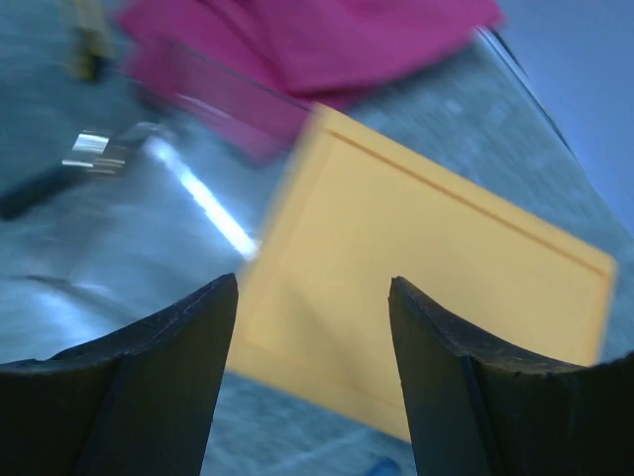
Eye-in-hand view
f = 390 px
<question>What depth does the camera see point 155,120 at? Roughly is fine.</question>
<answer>That's 14 inches.</answer>
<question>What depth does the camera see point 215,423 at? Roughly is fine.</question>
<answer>That's 13 inches.</answer>
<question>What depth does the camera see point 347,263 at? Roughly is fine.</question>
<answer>That's 9 inches.</answer>
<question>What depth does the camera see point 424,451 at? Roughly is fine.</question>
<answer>That's 4 inches.</answer>
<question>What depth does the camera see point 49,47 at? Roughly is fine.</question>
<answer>That's 14 inches.</answer>
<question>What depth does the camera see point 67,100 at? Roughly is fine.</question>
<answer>That's 14 inches.</answer>
